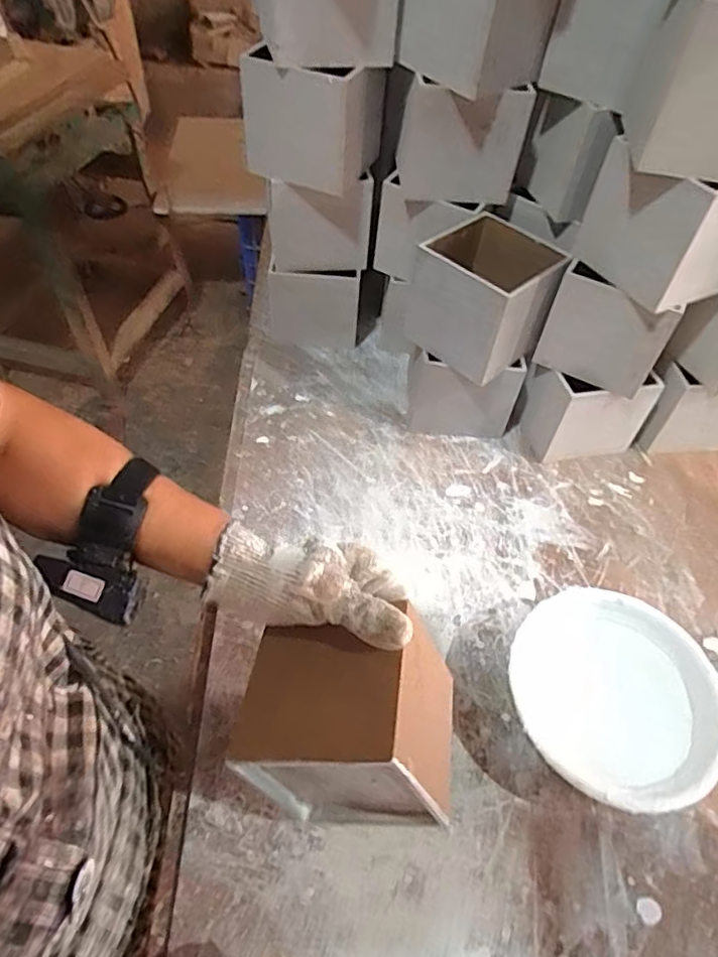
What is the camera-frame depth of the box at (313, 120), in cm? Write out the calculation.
Edge pixels: (264, 44), (264, 179)
Actual size across the view ≈ 14.0 cm
Size in pixels = 179 - 44 = 135 px
Focal length ≈ 590 px
Depth = focal length · actual size / size in pixels = 590 · 14.0 / 135 = 61.2 cm
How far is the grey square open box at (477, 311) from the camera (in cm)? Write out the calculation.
Edge pixels: (522, 230), (447, 366)
Actual size across the view ≈ 16.1 cm
Size in pixels = √((522 - 447)² + (366 - 230)²) = 155 px
Depth = focal length · actual size / size in pixels = 590 · 16.1 / 155 = 61.3 cm
